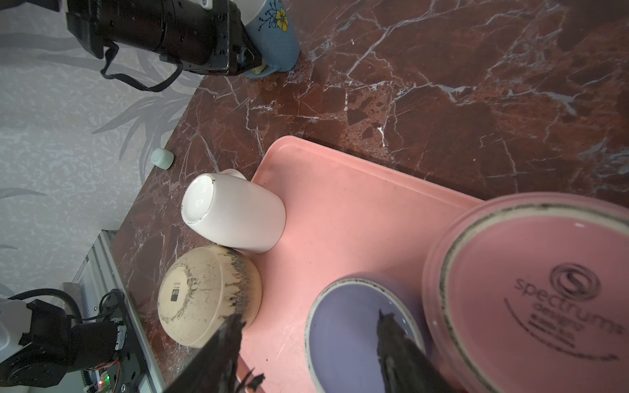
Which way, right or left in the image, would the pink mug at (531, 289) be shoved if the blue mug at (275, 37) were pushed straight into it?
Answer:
right
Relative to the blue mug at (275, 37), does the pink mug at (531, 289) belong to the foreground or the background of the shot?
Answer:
the foreground
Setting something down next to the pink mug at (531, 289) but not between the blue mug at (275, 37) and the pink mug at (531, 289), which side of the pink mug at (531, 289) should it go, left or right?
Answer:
right
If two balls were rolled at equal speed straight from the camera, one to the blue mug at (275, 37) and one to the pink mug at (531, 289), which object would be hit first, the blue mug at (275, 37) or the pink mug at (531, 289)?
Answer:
the pink mug
